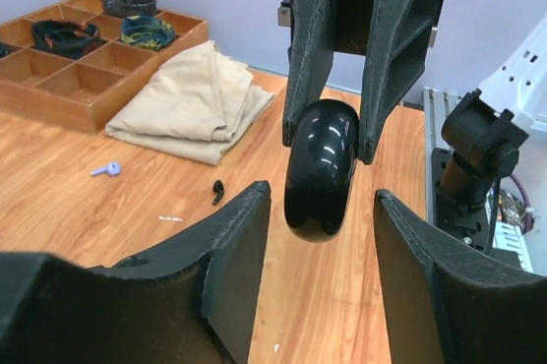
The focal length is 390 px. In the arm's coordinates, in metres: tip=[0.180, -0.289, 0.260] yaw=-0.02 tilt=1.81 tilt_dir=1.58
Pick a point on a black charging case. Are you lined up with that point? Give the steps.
Black charging case: at (321, 163)
Spot straight below the gripper: (319, 192)
Gap right in the picture ≈ -0.004 m
Gap up in the picture ≈ -0.023 m, after correcting for the viewing angle (in raw pixels, the point is above the landing spot)
Picture right, in the arm's axes = (cos(yaw), sin(yaw)) = (cos(-0.02), sin(-0.02)) = (1.000, -0.020)
Picture up, in the arm's axes = (-sin(yaw), cos(yaw)) = (0.020, 1.000)
Move = gap right × picture right + gap up × picture up = -0.004 × (1.000, -0.020) + (-0.023) × (0.020, 1.000) = (-0.004, -0.023) m
New position = tip + move = (0.180, -0.289) + (-0.004, -0.023) = (0.176, -0.312) m
Length of the move = √((-0.004)² + (-0.023)²) = 0.023 m
Lined up (within 0.02 m)? 0.023 ≥ 0.02, so no
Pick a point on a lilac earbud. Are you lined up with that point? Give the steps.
Lilac earbud: at (106, 168)
Spot straight below the gripper: (319, 192)
Gap right in the picture ≈ -0.240 m
Gap up in the picture ≈ 0.247 m
Picture right, in the arm's axes = (cos(yaw), sin(yaw)) = (cos(-0.02), sin(-0.02)) = (1.000, -0.020)
Picture up, in the arm's axes = (-sin(yaw), cos(yaw)) = (0.020, 1.000)
Move = gap right × picture right + gap up × picture up = -0.240 × (1.000, -0.020) + 0.247 × (0.020, 1.000) = (-0.235, 0.252) m
New position = tip + move = (0.180, -0.289) + (-0.235, 0.252) = (-0.055, -0.037) m
Length of the move = √((-0.235)² + 0.252²) = 0.345 m
Lined up (within 0.02 m)? 0.345 ≥ 0.02, so no
